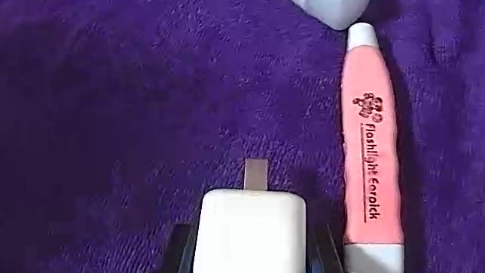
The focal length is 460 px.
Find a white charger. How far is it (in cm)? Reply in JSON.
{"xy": [251, 241], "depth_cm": 10.1}
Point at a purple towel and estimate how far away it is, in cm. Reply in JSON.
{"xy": [121, 47], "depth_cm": 16.7}
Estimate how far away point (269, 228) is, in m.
0.103
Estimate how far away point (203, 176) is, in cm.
14.0
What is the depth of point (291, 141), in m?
0.142
